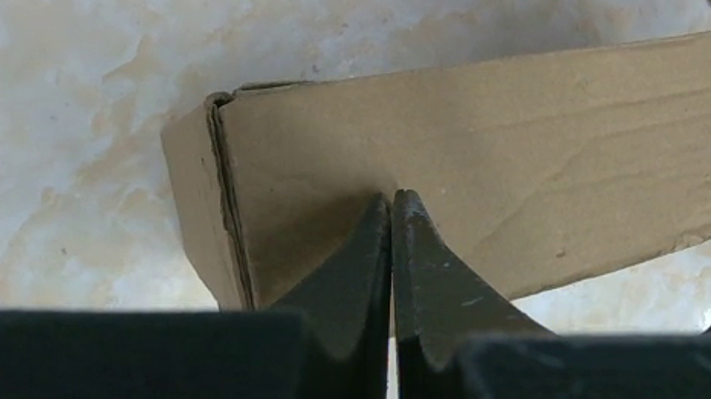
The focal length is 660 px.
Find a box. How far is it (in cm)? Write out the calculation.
Position in the image: (584, 158)
Edge pixels: (551, 53), (580, 279)
Size in the image = √((580 - 551)² + (279 - 53)²) = 228 px
Physical size ≈ 5.9 cm
Depth = focal length × physical size / size in the image = 660 × 5.9 / 228 = 17.1 cm
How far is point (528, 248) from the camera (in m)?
0.164
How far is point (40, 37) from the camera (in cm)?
29.1
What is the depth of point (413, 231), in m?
0.118
